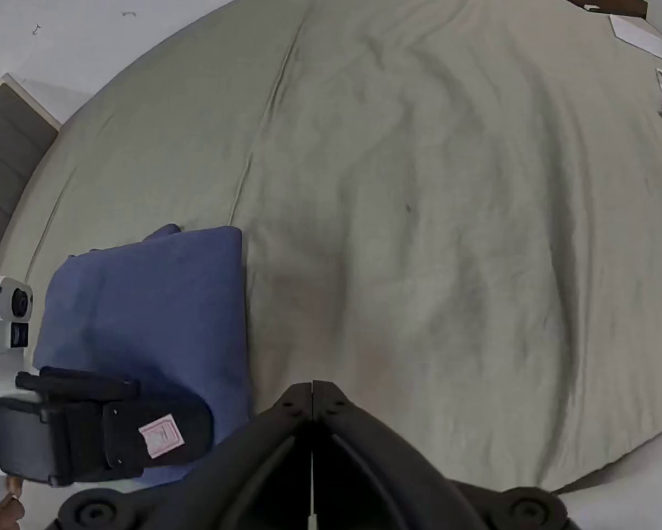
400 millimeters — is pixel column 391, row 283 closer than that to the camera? Yes
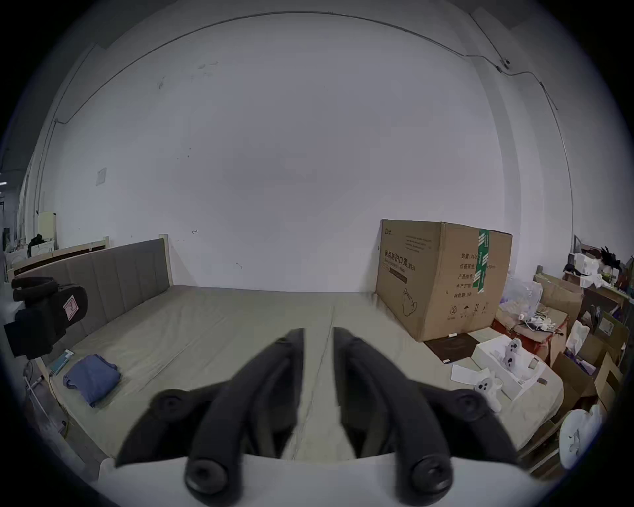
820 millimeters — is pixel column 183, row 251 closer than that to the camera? No
